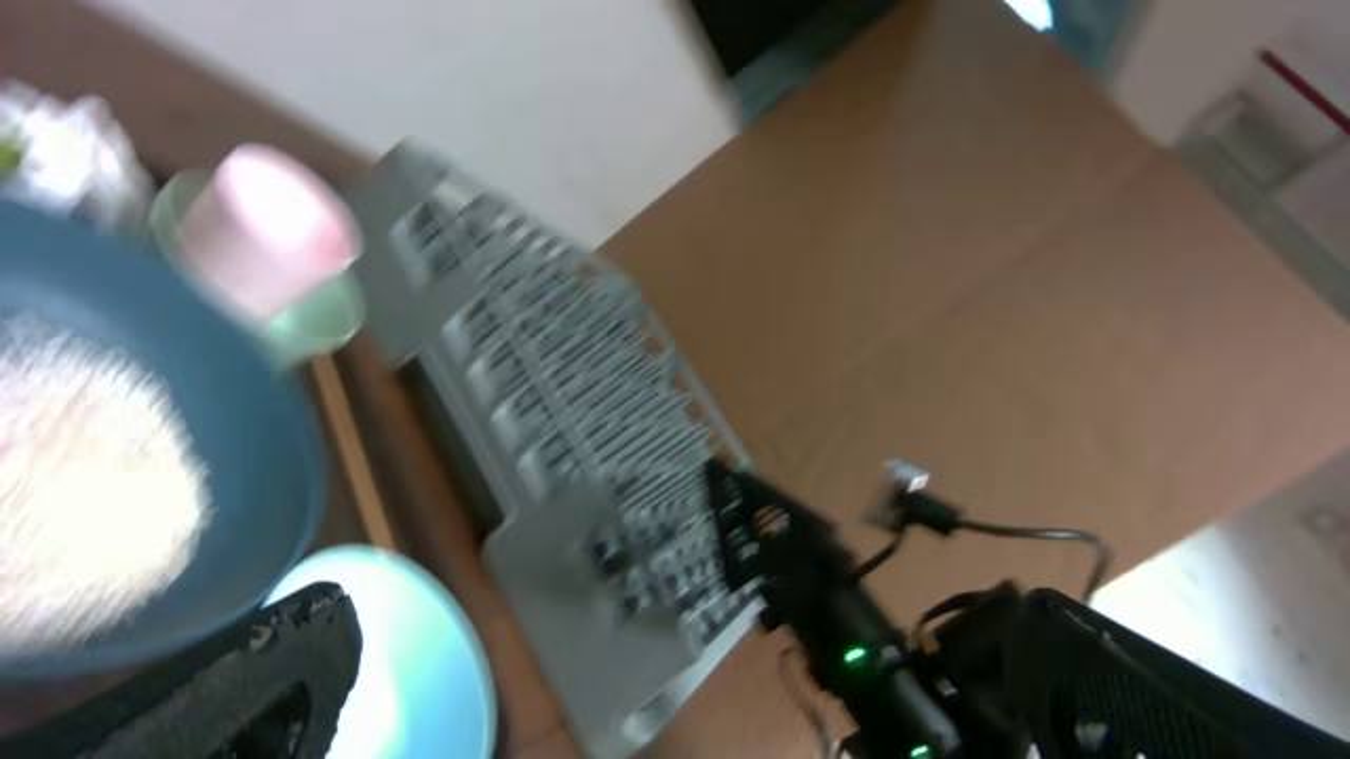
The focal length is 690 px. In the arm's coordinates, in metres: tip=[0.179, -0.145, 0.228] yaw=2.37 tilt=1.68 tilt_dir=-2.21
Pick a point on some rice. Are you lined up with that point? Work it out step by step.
Rice: pixel (106, 498)
Going straight down, the gripper lands: below the image
Offset right in the image ≈ -0.095 m
Offset up in the image ≈ 0.171 m
Image right, in the arm's axes = (cos(yaw), sin(yaw)) = (cos(2.37), sin(2.37)) = (-0.717, 0.697)
Image up, in the arm's axes = (-sin(yaw), cos(yaw)) = (-0.697, -0.717)
Move = offset right × image right + offset up × image up = -0.095 × (-0.717, 0.697) + 0.171 × (-0.697, -0.717) = (-0.051, -0.189) m
Goal = tip + move = (0.179, -0.145) + (-0.051, -0.189) = (0.128, -0.334) m
Length of the move = √((-0.051)² + (-0.189)²) = 0.196 m
Lined up (within 0.02 m)? 0.196 ≥ 0.02, so no
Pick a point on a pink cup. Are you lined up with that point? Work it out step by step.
Pink cup: pixel (268, 235)
Going straight down, the gripper lands: below the image
Offset right in the image ≈ -0.153 m
Offset up in the image ≈ 0.261 m
Image right, in the arm's axes = (cos(yaw), sin(yaw)) = (cos(2.37), sin(2.37)) = (-0.717, 0.697)
Image up, in the arm's axes = (-sin(yaw), cos(yaw)) = (-0.697, -0.717)
Move = offset right × image right + offset up × image up = -0.153 × (-0.717, 0.697) + 0.261 × (-0.697, -0.717) = (-0.072, -0.294) m
Goal = tip + move = (0.179, -0.145) + (-0.072, -0.294) = (0.107, -0.439) m
Length of the move = √((-0.072)² + (-0.294)²) = 0.303 m
Lined up (within 0.02 m)? 0.303 ≥ 0.02, so no
